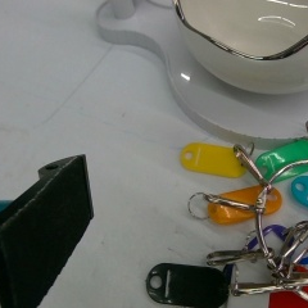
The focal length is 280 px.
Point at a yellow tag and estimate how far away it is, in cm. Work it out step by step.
Pixel: (212, 159)
Opposite edges: (180, 154), (241, 164)
Size in the image = √((241 - 180)² + (164 - 154)²) = 62 px
Physical size ≈ 4.4 cm
Depth = focal length × physical size / size in the image = 280 × 4.4 / 62 = 19.9 cm
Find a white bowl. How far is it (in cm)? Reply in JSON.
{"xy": [280, 39], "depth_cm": 21.8}
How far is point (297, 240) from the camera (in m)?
0.157
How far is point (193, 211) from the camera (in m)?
0.183
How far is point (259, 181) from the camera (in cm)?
17.9
